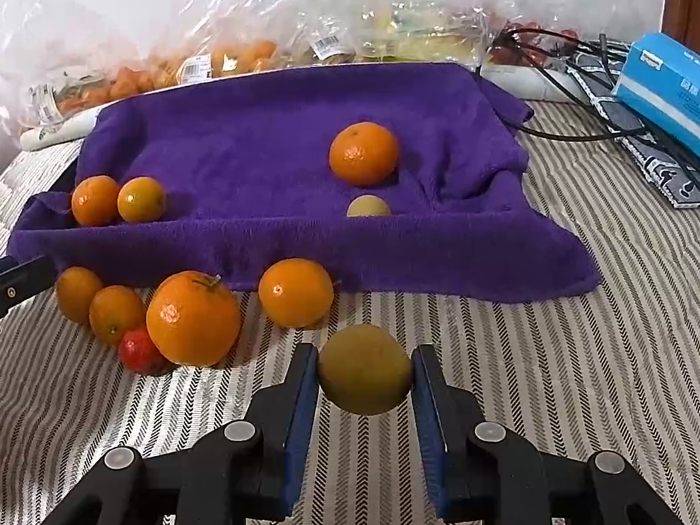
Across the image, toward the small red fruit at [138, 348], which way does the yellow-green citrus fruit at [364, 367] need to go? Left or right? left
Destination is the small red fruit at [138, 348]. Moving the purple towel at [260, 136] there: closer to the camera or farther from the camera? closer
From the camera's view, to reach the small red fruit at [138, 348], which way must the purple towel at [260, 136] travel horizontally? left
which direction in depth does the yellow-green citrus fruit at [364, 367] travel to get to the small red fruit at [138, 348]: farther from the camera or closer to it? farther
Which way in the image, up or down, should the robot move the yellow-green citrus fruit at [364, 367] to put it at the purple towel at [260, 136]? up
